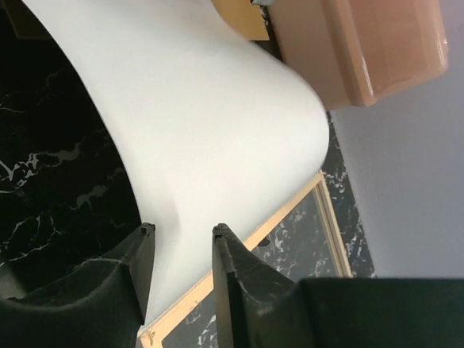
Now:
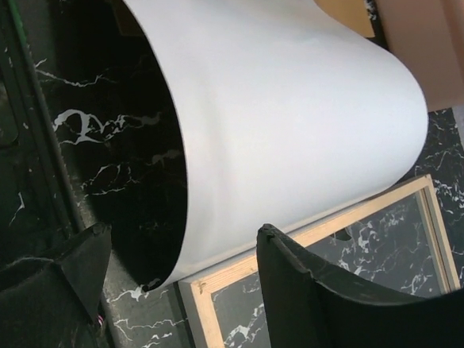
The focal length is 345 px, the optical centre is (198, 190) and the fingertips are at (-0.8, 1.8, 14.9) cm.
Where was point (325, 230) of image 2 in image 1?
[252, 242]
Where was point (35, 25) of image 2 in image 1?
out of view
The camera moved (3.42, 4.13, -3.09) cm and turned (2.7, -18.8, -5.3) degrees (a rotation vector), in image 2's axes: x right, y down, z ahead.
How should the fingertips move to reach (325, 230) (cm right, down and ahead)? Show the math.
Same point in image 1: (252, 242)
Lens distortion: small
Without the rotation = (252, 242) rotated by (-2.7, 18.8, 5.3) degrees = (373, 277)
Disparity in x = 373 − 325 = 48 px
Pixels from centre = 373 − 198 = 175 px
Depth = (focal length × move right − pixels from centre × move ahead) / disparity = (345 × 3.42 − 175 × (-3.09)) / 48 = (1179.9 − (-540.75)) / 48 = 1720.65 / 48 = 35.8 cm
Right of the camera = (x − centre x) × depth / focal length = (325 − 198) × 35.8 / 345 = 13.2 cm
Down from the camera = (y − centre y) × depth / focal length = (230 − 190) × 35.8 / 345 = 4.2 cm
Offset = (right, down, depth) − fingertips = (13.2, 4.2, 35.8) − (-0.8, 1.8, 14.9) = (14.0, 2.4, 20.9) cm
Is that point where the fingertips would close? no
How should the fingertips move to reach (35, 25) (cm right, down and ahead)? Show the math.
Same point in image 1: out of view, so can't triangulate
Depth by eye ≈ 25.1 cm
Right of the camera ≈ -12.1 cm
Down from the camera ≈ -12.1 cm
Offset = (right, down, depth) − fingertips = (-12.1, -12.1, 25.1) − (-0.8, 1.8, 14.9) = (-11.3, -13.9, 10.2) cm
Is that point where the fingertips would close? no
